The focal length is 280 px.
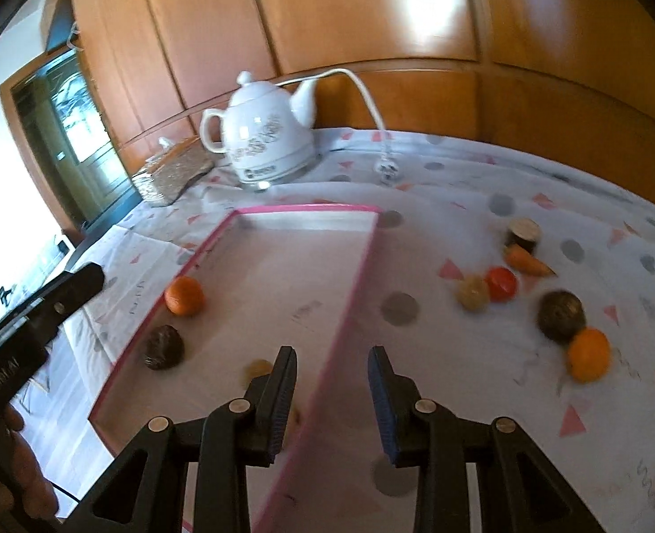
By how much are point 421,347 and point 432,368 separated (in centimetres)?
1.8

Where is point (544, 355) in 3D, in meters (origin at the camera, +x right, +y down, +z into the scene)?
(0.164, 0.065, 0.151)

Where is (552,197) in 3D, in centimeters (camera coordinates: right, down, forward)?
(30.4, -9.8, 27.2)

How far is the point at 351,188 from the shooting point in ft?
1.085

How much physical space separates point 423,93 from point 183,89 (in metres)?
0.657

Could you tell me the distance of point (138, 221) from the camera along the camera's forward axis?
0.525m

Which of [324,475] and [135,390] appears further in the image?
[135,390]

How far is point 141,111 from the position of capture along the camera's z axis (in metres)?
0.747

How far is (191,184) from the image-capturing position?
0.569m

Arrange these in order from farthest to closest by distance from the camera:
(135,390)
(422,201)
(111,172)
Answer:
1. (111,172)
2. (422,201)
3. (135,390)

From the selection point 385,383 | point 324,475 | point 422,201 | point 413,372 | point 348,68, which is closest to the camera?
point 385,383

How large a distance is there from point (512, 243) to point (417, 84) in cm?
30.8

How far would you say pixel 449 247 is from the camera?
0.807 ft

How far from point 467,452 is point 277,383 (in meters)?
0.069

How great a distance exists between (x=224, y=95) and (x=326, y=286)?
0.611 meters

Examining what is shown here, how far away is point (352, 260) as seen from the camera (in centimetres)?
25.7

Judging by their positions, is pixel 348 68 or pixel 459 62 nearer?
pixel 459 62

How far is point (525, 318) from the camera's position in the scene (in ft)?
0.581

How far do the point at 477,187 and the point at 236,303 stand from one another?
1.058 ft

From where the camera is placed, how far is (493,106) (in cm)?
31.4

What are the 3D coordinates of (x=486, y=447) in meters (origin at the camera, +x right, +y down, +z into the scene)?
(0.047, 0.053, 0.058)

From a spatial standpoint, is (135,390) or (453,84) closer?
(135,390)

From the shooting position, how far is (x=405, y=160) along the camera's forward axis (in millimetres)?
396
